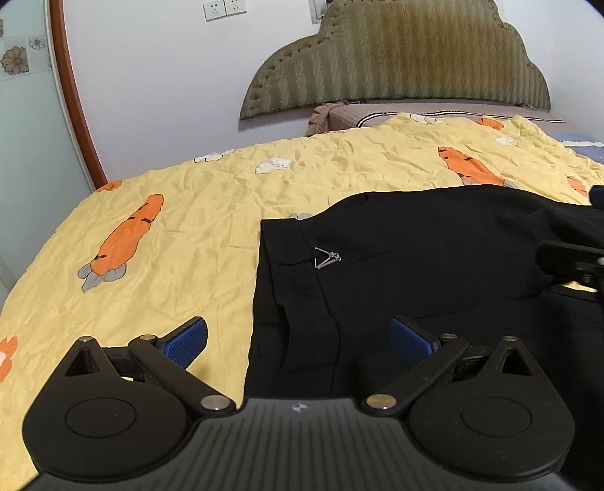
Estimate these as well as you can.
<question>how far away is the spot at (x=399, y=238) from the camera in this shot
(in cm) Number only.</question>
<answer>28.0</answer>
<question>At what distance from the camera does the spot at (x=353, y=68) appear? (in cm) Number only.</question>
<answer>105.0</answer>
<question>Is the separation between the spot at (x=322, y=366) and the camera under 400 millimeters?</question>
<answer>Yes.</answer>
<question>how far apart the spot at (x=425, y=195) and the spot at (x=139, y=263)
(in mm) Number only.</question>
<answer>378</answer>
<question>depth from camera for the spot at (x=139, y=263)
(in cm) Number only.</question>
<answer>31.8</answer>
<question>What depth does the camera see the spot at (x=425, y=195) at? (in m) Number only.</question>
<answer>0.337</answer>
